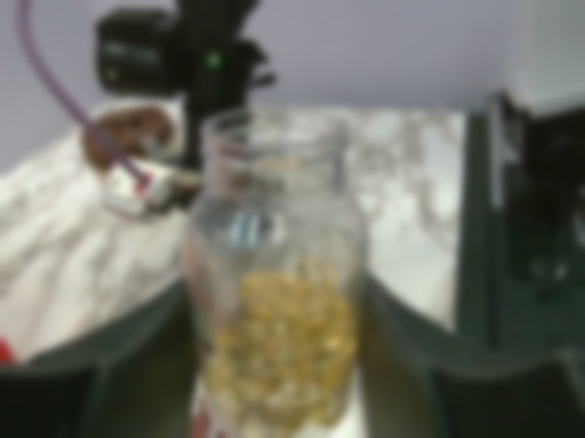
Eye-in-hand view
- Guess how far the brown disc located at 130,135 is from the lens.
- ~49.3 centimeters
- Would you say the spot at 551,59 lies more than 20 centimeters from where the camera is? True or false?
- True
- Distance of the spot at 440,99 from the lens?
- ~71.9 centimeters
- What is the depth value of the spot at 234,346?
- ~10.5 centimeters
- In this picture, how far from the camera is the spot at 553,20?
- ~31.5 centimeters
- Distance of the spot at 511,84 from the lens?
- ~37.7 centimeters
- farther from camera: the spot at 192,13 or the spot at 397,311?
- The spot at 192,13
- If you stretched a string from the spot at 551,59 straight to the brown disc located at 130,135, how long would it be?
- ~43.0 centimeters
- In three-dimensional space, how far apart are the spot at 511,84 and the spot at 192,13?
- ~28.2 centimeters
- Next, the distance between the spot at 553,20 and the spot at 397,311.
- ~32.5 centimeters
